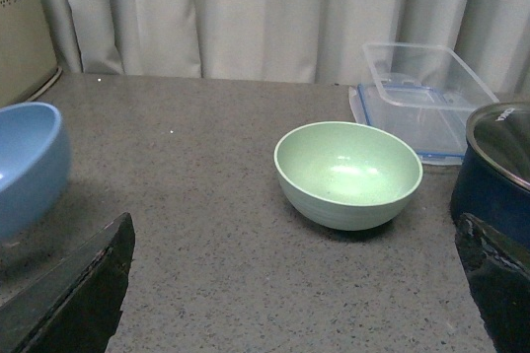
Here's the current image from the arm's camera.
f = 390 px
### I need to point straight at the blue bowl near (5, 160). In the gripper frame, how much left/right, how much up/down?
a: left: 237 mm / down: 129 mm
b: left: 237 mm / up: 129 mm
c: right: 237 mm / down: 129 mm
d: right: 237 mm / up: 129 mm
a: left: 237 mm / down: 129 mm

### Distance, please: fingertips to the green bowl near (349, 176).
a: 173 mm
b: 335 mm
b: 335 mm

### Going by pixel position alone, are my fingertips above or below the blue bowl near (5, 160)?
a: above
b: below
b: below

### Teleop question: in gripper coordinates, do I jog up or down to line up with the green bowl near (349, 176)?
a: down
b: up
a: down

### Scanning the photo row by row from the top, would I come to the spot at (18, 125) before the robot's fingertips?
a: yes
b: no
a: yes

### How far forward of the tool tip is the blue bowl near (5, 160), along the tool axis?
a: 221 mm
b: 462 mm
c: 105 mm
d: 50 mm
a: 221 mm

